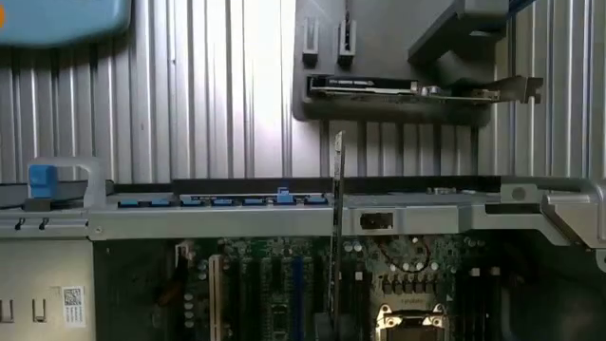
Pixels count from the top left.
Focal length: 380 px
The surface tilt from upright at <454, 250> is 88 degrees.
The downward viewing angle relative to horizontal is 89 degrees.
